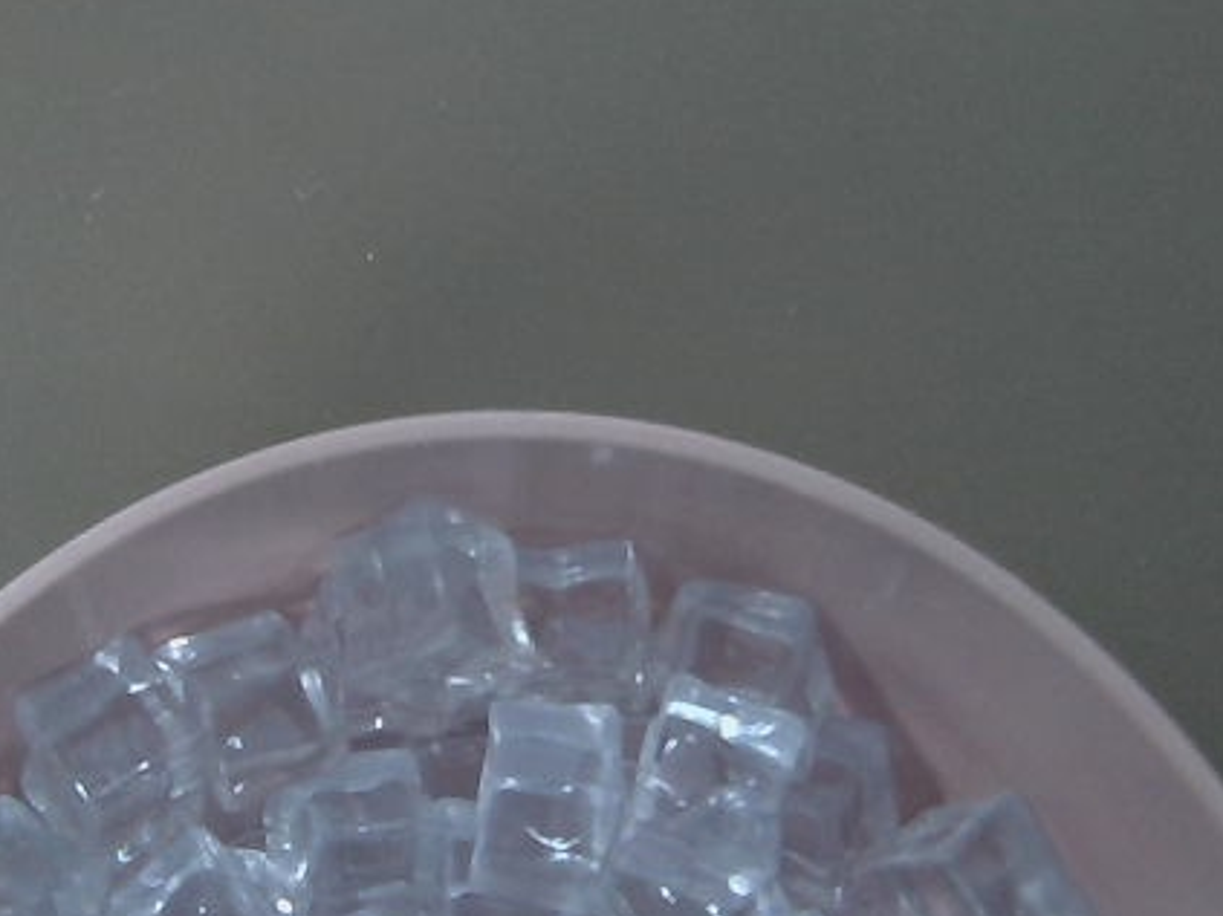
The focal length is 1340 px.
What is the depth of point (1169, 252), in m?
0.270
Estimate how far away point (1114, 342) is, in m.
0.267
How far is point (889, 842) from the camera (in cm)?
20.1
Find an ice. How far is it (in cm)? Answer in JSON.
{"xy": [414, 619], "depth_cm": 19.7}
